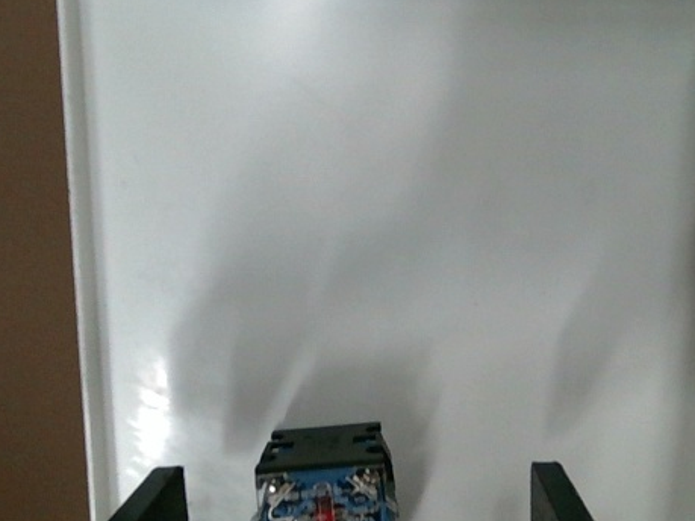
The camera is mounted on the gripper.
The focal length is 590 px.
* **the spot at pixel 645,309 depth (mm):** 171
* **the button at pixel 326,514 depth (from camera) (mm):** 149
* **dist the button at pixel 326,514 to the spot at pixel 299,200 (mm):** 84
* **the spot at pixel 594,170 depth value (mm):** 166
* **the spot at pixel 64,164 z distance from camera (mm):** 173
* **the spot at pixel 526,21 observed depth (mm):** 160
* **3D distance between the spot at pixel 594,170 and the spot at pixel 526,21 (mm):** 47
